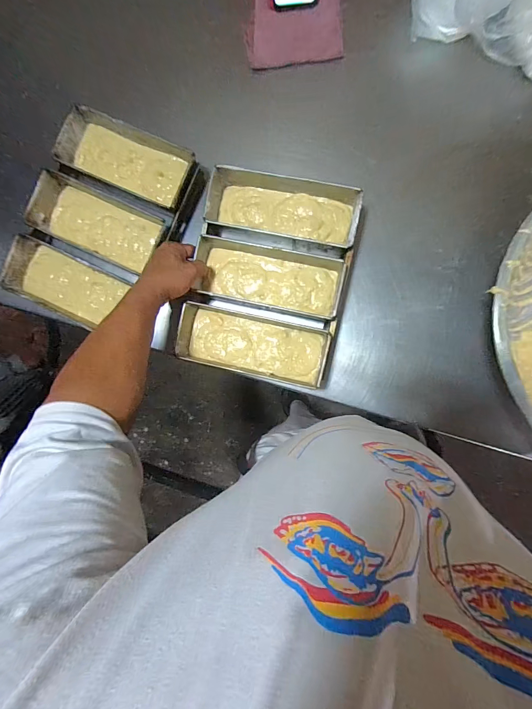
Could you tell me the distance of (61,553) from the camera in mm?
201

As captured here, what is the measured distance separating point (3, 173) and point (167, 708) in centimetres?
93.6

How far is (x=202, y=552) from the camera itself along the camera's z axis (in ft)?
0.672

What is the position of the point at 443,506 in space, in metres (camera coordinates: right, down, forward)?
(0.152, 0.130, 0.275)

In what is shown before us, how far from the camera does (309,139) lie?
2.128 feet

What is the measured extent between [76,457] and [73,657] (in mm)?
154

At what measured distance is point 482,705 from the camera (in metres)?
0.141

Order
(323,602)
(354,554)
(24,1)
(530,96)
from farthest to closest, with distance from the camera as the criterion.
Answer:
(530,96), (24,1), (354,554), (323,602)

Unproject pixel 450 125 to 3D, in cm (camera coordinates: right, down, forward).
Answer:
(36.3, -45.1, 63.0)

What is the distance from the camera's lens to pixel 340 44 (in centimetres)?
57.0

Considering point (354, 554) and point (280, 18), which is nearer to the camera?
point (354, 554)

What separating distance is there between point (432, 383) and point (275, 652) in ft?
1.734

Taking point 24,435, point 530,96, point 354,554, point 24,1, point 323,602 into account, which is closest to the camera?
point 323,602

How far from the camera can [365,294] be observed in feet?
1.878

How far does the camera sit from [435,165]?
2.150 ft

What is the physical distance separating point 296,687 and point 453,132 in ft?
2.764

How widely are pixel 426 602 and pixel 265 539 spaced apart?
0.100m

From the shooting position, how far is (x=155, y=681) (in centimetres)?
14.1

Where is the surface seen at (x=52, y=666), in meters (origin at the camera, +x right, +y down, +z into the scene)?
(-0.093, 0.136, 0.140)

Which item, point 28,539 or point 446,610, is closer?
point 446,610

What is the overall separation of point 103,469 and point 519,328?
2.097 ft

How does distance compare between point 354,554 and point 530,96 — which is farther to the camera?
point 530,96

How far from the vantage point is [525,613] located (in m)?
0.183
